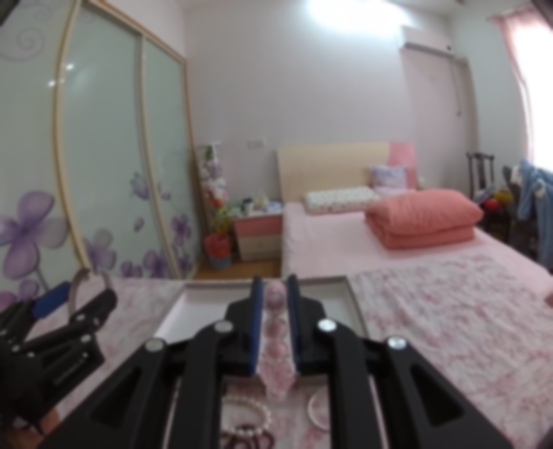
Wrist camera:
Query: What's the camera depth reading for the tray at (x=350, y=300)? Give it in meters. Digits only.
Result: 0.36
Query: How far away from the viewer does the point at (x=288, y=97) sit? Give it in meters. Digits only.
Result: 2.07
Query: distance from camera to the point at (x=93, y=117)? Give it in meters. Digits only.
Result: 0.87
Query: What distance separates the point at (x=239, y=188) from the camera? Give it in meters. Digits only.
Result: 2.38
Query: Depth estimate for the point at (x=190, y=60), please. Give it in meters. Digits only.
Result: 1.94
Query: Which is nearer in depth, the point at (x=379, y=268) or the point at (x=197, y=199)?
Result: point at (x=379, y=268)
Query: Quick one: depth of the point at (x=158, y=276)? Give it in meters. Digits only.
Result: 1.50
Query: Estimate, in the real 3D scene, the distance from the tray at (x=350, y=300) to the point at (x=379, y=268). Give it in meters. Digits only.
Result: 0.77
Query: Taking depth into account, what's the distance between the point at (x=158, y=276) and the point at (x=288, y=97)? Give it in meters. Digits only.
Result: 2.05
